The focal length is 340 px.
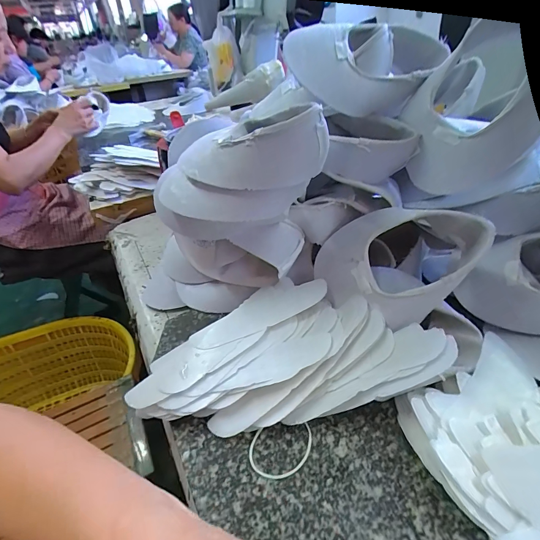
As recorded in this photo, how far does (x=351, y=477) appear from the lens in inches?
11.18

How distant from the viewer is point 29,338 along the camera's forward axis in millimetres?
1084

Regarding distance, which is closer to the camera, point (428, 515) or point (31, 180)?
point (428, 515)

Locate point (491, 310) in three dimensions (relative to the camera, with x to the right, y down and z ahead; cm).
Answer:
(24.3, 4.5, 37.4)

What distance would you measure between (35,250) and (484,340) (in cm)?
113.7

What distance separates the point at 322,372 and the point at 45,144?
0.950 metres

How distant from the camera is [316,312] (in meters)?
0.376

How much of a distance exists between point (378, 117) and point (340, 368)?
0.911 feet

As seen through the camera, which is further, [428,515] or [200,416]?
[200,416]

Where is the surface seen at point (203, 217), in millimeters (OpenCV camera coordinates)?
(-69, -54, 353)

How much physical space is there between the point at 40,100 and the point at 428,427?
1.783m

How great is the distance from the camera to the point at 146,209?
0.745 meters

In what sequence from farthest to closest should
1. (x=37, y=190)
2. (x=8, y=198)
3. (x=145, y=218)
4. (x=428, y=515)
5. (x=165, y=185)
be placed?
(x=37, y=190) > (x=8, y=198) > (x=145, y=218) > (x=165, y=185) > (x=428, y=515)

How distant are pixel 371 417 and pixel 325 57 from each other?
367 mm

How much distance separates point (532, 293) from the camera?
34.9 cm

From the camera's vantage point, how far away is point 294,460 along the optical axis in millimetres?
299

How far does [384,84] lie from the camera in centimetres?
36.6

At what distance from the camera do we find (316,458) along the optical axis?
0.299 metres

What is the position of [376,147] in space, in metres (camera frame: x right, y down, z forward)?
(0.115, -0.132, 0.368)

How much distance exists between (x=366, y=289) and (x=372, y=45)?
0.846 ft

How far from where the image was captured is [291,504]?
27.4 cm

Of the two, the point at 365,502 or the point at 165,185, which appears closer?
the point at 365,502

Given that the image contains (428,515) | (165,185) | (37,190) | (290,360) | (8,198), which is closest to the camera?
(428,515)
